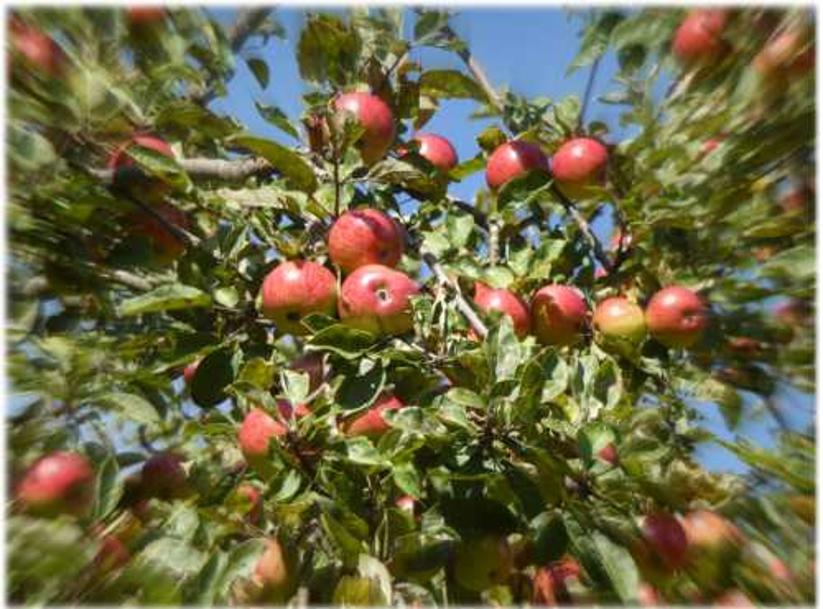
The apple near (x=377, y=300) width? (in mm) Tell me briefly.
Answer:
About 67 mm across.
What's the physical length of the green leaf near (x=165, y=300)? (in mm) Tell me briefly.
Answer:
I'd put the green leaf near (x=165, y=300) at 84 mm.
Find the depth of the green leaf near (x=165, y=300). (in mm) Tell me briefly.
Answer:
Its depth is about 1004 mm.
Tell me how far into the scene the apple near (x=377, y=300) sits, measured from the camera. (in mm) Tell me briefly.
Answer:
Looks like 1036 mm.
